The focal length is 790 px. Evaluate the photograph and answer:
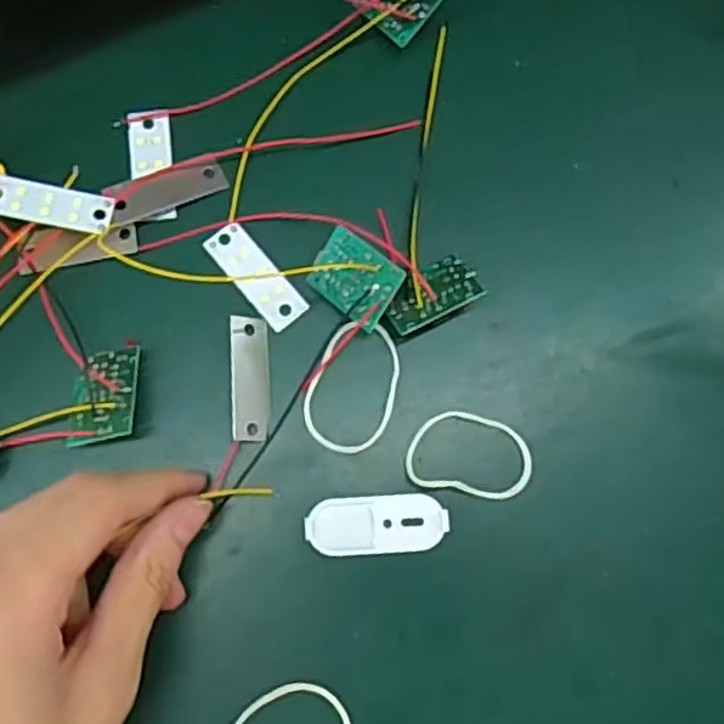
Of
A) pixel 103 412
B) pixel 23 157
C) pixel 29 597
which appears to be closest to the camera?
pixel 29 597

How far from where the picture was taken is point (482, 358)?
0.303 m

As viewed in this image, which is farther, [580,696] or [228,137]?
[228,137]

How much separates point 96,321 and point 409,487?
0.137 meters

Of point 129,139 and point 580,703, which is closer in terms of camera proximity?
point 580,703

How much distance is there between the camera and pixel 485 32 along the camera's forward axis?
330 mm

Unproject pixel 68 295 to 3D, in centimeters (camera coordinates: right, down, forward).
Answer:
(-11.4, -2.6, 30.2)

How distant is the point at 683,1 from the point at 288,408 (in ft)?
0.814

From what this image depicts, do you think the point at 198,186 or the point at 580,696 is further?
the point at 198,186

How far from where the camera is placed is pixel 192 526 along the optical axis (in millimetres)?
256

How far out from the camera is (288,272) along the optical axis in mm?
301

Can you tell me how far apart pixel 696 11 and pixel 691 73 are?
3.5 centimetres

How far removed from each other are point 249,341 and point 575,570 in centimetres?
14.4

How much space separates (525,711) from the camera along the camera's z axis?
0.908 feet

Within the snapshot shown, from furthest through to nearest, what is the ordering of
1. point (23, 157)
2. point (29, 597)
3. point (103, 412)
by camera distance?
point (23, 157) > point (103, 412) > point (29, 597)

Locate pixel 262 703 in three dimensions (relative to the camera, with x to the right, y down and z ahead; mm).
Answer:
(-34, 117, 271)

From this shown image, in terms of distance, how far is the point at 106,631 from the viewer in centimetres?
23.0

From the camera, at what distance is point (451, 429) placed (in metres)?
0.294

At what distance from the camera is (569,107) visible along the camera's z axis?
325 mm

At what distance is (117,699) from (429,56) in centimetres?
26.2

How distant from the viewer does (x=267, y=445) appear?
288 mm

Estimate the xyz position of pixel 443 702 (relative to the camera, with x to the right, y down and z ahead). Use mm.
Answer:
(28, 118, 278)

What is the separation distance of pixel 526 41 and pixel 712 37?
0.082m
